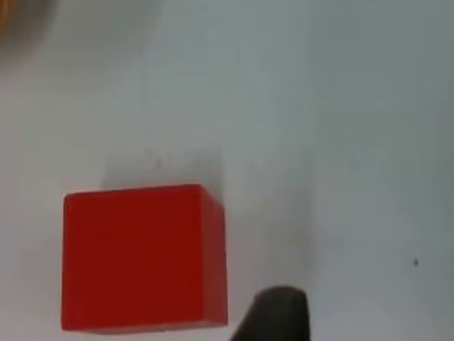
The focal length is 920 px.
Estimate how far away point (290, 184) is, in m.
0.38
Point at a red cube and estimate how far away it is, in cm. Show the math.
Position in the image: (145, 261)
Edge pixels: (63, 261), (225, 256)
Span in the image = √((225 − 63)² + (261 − 256)²) = 162 px
True span ≈ 6.0 cm
Depth = focal length × true span / span in the image = 920 × 6.0 / 162 = 34.1 cm
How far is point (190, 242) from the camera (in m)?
0.32
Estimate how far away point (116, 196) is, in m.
0.33
